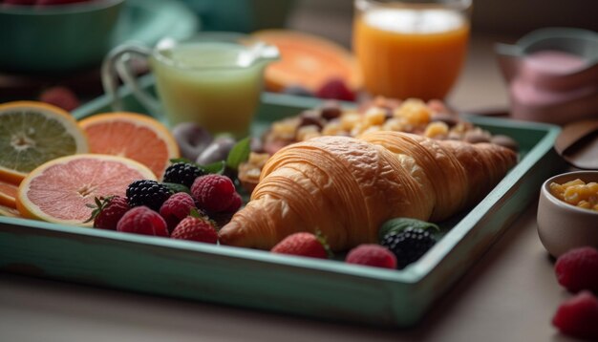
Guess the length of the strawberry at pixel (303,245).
2.6 cm
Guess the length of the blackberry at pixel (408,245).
2.6 cm
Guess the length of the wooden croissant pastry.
15.3 cm
